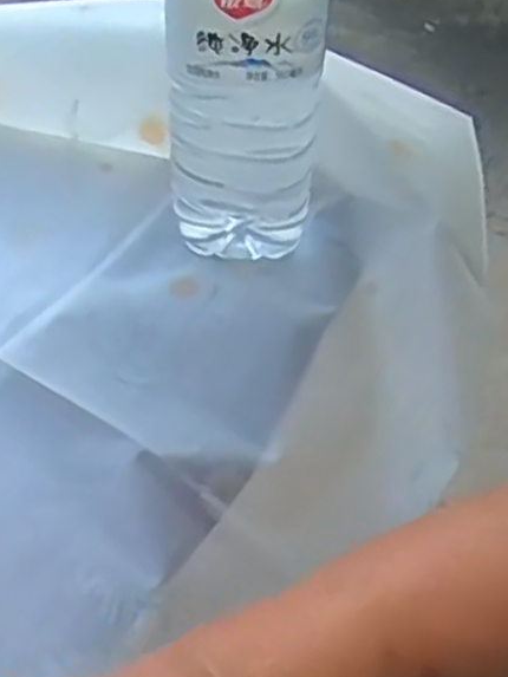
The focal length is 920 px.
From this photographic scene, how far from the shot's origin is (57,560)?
0.330 metres

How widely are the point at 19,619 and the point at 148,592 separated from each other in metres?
0.045

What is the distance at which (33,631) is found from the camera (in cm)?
31.7

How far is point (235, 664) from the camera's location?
261 millimetres

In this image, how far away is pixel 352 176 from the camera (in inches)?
16.51

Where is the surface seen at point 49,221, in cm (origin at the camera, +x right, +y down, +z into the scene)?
(-9.7, -5.6, 43.0)

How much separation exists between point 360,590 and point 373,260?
0.541 feet

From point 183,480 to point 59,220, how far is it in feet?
0.494

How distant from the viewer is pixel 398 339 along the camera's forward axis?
1.321 ft

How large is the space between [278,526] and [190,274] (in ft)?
0.387

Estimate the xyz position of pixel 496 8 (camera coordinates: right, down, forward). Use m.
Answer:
(0.409, -0.559, 1.581)

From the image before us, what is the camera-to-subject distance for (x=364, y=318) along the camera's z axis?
0.406 meters

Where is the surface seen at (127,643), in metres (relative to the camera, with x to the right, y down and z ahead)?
(-0.043, 0.102, 0.316)

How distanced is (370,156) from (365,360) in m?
0.089

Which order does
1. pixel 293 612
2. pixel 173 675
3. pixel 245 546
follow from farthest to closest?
pixel 245 546 → pixel 293 612 → pixel 173 675

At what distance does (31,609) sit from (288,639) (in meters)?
0.100

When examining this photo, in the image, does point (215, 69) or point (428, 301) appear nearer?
point (215, 69)

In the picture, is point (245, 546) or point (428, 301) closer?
point (245, 546)

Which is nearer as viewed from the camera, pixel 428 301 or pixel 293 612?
pixel 293 612

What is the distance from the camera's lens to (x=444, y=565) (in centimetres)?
31.4

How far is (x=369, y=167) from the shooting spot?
409 millimetres

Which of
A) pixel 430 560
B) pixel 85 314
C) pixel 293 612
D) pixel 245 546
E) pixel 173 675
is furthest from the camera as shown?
pixel 85 314

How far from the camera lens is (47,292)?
0.402 m
